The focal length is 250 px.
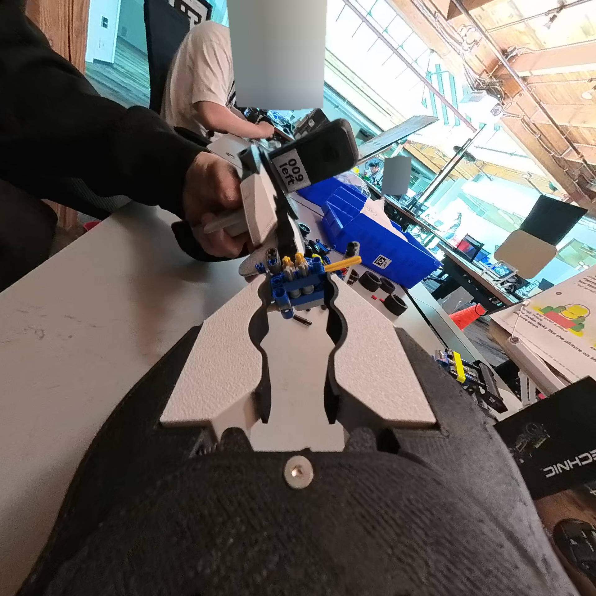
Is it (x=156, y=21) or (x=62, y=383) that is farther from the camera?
(x=156, y=21)

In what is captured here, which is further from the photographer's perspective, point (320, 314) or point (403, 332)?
point (320, 314)

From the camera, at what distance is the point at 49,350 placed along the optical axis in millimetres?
147

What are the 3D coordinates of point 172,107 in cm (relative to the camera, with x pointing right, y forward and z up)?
(-50.0, 99.5, 75.9)

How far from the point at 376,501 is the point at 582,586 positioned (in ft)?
1.082

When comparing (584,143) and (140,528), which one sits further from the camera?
(584,143)

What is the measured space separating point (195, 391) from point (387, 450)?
53 millimetres

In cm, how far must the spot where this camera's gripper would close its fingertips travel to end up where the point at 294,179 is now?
16.4

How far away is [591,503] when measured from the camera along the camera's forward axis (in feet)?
0.692

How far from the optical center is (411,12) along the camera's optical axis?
3831mm

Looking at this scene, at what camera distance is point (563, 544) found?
8.51 inches

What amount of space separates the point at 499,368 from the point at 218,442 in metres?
0.946

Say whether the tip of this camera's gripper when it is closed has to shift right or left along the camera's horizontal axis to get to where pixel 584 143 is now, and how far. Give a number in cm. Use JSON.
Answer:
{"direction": "right", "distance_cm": 521.0}

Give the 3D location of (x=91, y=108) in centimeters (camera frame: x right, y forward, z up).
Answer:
(-19.8, 24.0, 18.2)

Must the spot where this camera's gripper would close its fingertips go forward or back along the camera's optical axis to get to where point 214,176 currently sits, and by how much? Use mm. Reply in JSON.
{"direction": "forward", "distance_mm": 63}

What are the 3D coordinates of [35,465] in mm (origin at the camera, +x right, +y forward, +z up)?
(-118, 113, -75)

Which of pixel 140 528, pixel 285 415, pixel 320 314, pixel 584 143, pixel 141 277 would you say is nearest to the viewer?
pixel 140 528

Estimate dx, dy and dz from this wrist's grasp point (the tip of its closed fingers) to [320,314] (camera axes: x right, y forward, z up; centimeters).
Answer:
(3.0, 19.0, -3.7)

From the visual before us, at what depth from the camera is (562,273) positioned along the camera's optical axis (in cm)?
408.6

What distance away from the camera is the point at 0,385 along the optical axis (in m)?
0.125

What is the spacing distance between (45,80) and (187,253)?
0.629ft

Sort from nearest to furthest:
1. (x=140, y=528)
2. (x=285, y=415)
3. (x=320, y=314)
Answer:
1. (x=140, y=528)
2. (x=285, y=415)
3. (x=320, y=314)

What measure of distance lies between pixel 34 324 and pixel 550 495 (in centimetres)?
43.6

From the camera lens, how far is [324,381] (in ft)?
0.825

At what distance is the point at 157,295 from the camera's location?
218 mm

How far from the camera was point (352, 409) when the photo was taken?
0.069 meters

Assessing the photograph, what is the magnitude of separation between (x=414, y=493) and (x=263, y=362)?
49 millimetres
